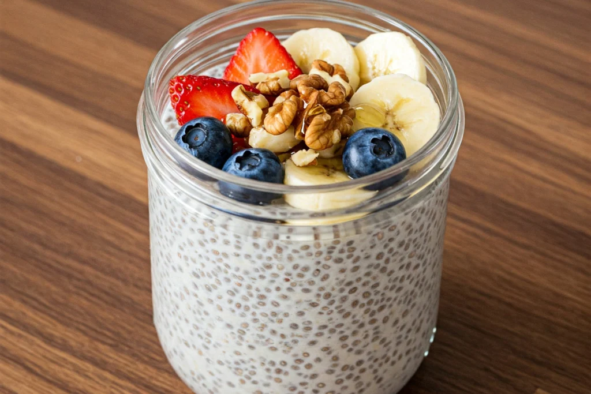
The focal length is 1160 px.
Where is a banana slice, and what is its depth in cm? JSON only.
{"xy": [322, 178], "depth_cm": 35.0}
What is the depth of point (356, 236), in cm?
34.4
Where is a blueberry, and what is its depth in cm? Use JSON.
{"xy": [253, 171], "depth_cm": 33.8}
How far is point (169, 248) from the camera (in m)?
0.378
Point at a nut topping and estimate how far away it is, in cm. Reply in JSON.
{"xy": [250, 104], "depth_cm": 36.5}
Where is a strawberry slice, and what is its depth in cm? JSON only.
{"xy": [202, 97], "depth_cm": 37.5}
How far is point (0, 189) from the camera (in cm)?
48.4
